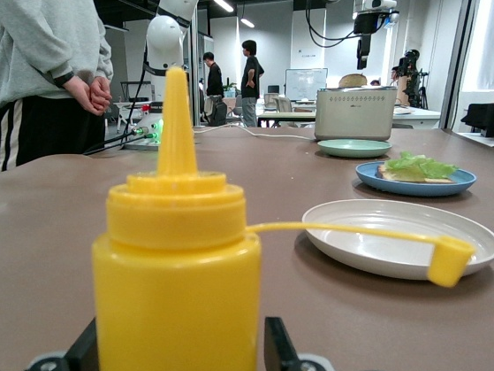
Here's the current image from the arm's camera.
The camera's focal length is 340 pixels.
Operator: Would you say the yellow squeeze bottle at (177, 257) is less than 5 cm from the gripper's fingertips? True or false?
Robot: False.
